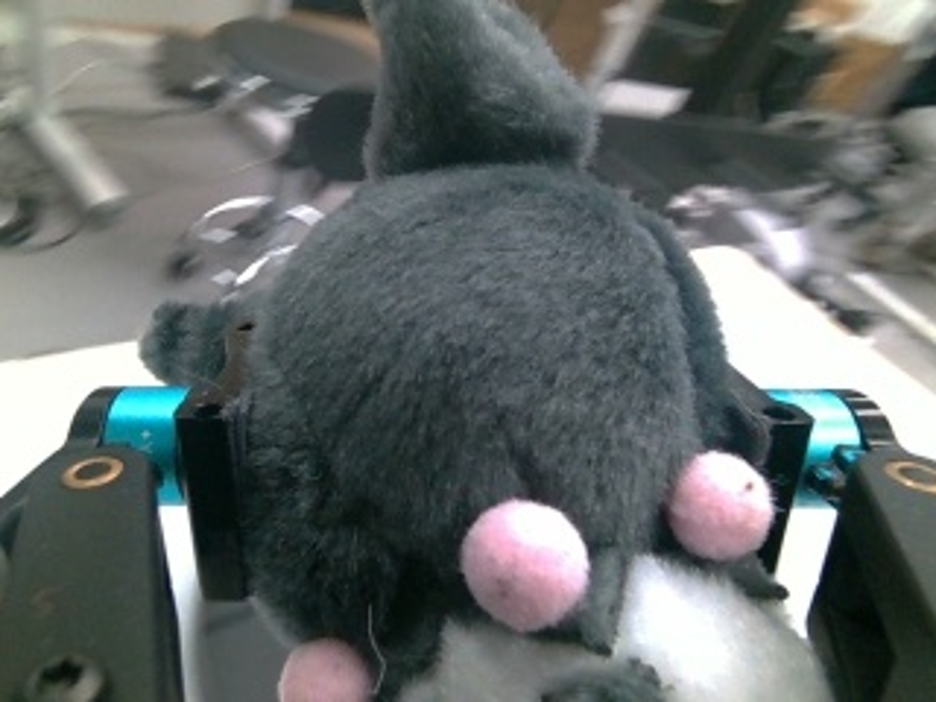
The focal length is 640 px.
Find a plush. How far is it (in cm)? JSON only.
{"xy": [504, 489], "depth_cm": 6.9}
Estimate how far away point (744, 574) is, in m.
0.074
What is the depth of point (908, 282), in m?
2.700
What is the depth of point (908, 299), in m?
2.551
